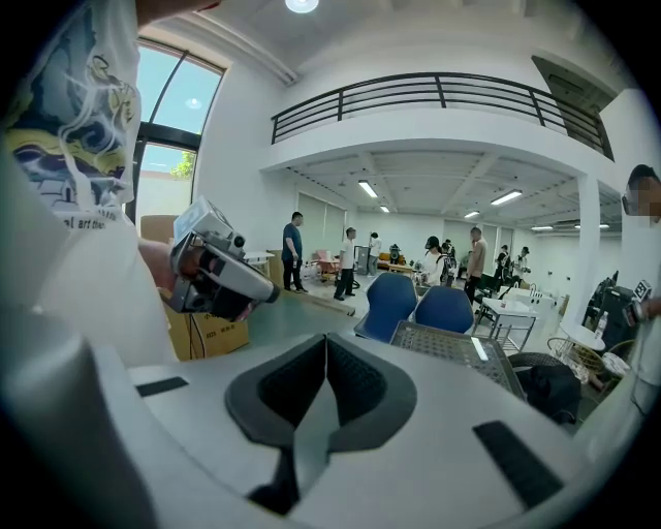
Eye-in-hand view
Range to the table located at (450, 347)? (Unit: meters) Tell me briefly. 0.60 metres or so.
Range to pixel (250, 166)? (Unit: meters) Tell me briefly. 2.45 metres or so.
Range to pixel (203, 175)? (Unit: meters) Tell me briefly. 1.82 metres or so.
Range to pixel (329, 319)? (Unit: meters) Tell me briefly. 2.12 metres or so.
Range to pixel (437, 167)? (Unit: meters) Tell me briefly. 2.35 metres or so.
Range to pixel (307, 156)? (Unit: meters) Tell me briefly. 2.18 metres or so.
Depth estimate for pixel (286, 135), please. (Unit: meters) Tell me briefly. About 2.45 metres from the camera.
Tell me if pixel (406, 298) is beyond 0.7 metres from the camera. yes
